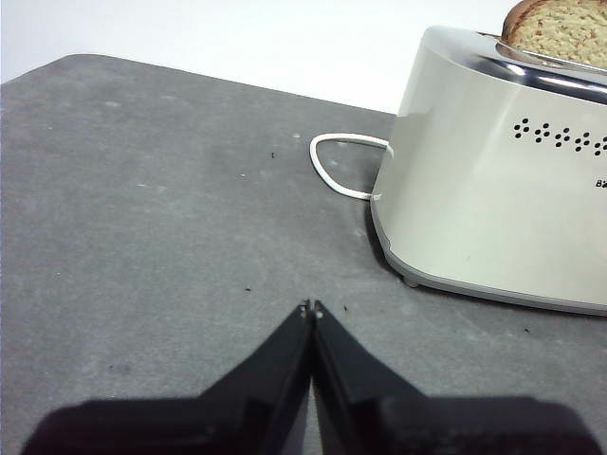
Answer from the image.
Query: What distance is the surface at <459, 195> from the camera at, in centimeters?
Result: I'd estimate 29.5cm.
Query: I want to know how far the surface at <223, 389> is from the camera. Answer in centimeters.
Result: 8.2cm or so.
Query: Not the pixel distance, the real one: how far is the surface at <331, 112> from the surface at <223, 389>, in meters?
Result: ~0.658m
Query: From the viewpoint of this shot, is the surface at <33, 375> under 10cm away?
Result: no
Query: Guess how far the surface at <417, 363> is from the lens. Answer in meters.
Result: Maybe 0.284m.
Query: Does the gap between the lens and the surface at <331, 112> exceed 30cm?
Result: yes
